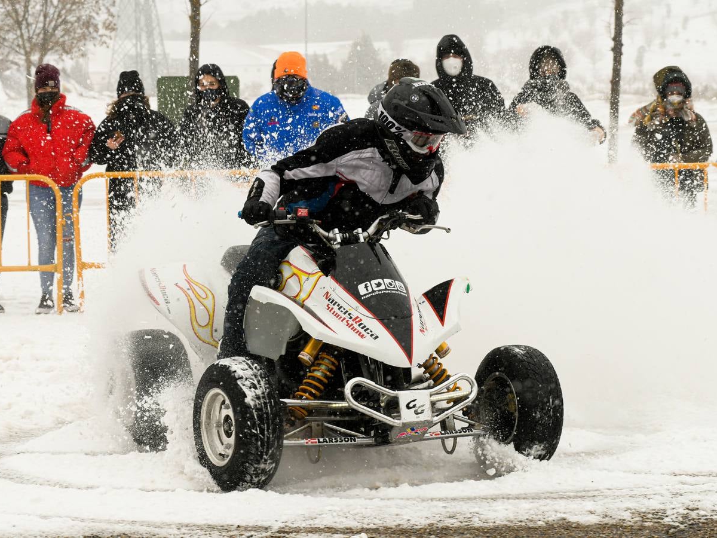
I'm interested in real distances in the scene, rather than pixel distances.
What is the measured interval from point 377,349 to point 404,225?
1349mm

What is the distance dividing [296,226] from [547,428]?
1.71 meters

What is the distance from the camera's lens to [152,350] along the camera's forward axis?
453 inches

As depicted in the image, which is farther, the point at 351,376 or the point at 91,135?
the point at 91,135

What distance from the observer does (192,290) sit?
1187 cm

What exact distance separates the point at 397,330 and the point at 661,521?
1.87 meters

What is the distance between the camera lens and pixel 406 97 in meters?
9.92

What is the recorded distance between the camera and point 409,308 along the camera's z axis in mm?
9576

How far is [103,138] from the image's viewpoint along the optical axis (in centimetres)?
2000

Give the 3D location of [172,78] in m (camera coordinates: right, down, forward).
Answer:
(-3.06, -3.13, 32.85)

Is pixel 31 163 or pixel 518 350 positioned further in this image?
pixel 31 163

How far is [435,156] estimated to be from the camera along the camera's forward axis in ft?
34.5

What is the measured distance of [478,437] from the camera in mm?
9900

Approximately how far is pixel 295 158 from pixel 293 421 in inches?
69.1

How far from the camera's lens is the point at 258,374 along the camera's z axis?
29.7 ft

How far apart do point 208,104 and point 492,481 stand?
10.1m

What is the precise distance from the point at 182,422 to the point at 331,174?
5.17 ft

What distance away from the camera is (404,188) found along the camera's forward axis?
10.8m

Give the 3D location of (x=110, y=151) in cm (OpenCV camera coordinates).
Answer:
(-251, -118, 2019)

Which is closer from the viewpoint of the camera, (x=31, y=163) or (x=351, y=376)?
(x=351, y=376)

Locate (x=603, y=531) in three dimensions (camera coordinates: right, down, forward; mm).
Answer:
(940, 1009, 7662)

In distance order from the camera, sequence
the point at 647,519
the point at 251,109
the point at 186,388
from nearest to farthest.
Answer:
the point at 647,519
the point at 186,388
the point at 251,109

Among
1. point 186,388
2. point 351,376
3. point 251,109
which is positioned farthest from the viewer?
point 251,109
